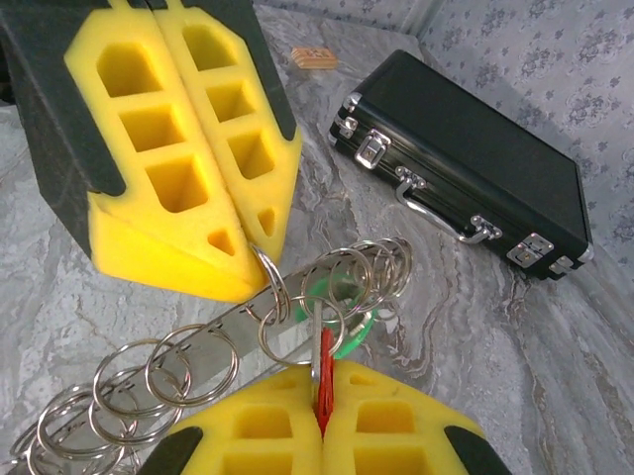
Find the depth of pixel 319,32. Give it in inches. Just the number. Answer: 24.1
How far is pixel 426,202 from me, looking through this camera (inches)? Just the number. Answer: 16.4
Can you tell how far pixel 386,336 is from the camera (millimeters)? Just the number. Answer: 314
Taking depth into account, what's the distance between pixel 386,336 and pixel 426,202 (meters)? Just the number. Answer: 0.168
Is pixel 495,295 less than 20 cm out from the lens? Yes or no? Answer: no
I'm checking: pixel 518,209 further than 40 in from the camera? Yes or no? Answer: no
